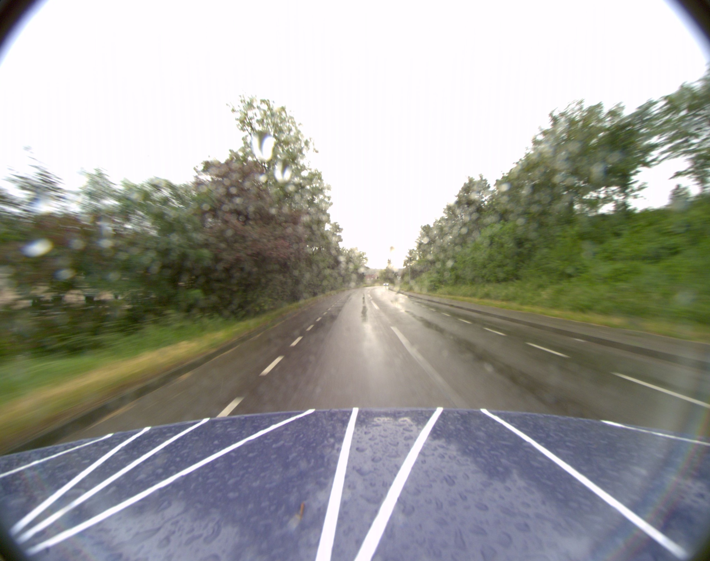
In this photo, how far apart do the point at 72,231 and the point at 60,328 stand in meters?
2.10

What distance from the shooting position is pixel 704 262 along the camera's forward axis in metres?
7.15

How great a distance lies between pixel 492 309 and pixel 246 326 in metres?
11.5

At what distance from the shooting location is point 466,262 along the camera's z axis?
21199 millimetres

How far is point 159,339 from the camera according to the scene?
241 inches

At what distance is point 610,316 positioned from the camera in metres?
7.85

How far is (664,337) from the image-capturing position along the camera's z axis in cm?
577

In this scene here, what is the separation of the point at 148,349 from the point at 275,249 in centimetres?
450

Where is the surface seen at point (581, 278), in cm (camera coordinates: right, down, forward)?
(923, -19, 1024)

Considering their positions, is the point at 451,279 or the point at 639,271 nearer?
the point at 639,271

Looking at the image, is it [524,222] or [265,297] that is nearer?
[265,297]

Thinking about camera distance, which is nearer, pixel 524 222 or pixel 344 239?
pixel 524 222

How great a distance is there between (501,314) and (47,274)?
13.7 meters

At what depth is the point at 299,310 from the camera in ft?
45.2

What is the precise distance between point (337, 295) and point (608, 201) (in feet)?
85.9

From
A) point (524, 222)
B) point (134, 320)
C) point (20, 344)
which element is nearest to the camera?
point (20, 344)

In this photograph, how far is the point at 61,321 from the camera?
6.21 metres

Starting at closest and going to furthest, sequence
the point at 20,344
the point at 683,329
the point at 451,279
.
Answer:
the point at 20,344 < the point at 683,329 < the point at 451,279

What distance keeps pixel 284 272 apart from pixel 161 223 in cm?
853

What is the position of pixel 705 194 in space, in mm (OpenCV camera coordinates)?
(14841, -3787, 10608)

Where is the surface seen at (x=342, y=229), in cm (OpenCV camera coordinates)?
(-217, -837, 3894)

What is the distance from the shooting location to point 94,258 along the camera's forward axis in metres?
5.52

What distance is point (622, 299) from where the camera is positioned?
8.20m
